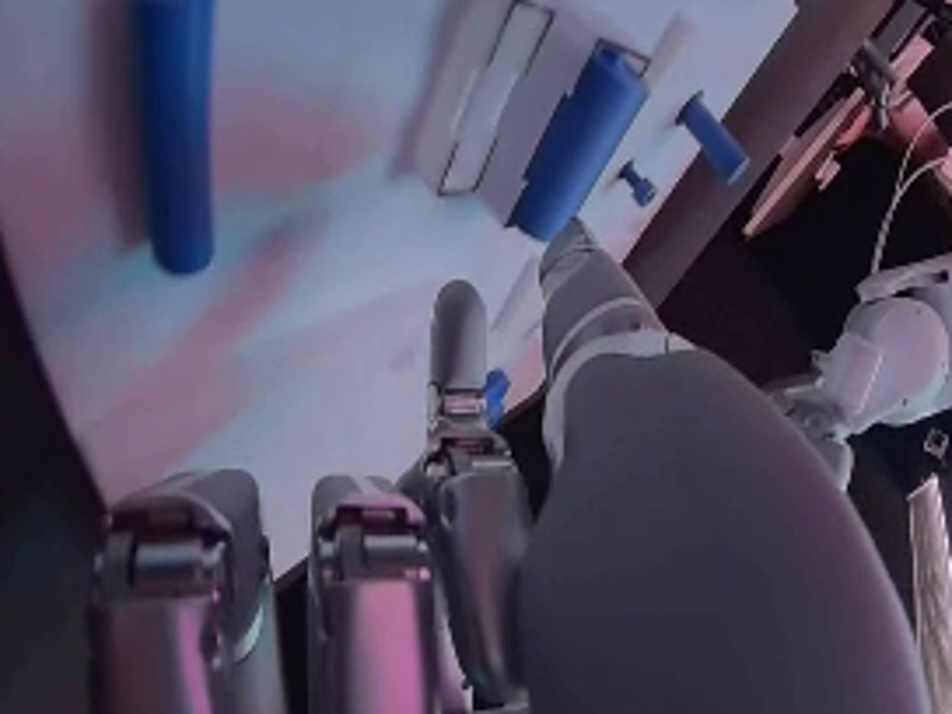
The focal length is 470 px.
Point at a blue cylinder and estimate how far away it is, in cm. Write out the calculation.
Pixel: (582, 138)
Endpoints: (523, 233), (628, 58)
Apparent span = sqrt((628 - 523)**2 + (233 - 58)**2) = 204 px
True span ~ 6.2 cm
Depth = focal length * true span / apparent span = 470 * 6.2 / 204 = 14.3 cm
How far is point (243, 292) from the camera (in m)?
0.120
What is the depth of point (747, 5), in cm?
20.5
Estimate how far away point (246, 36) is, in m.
0.072
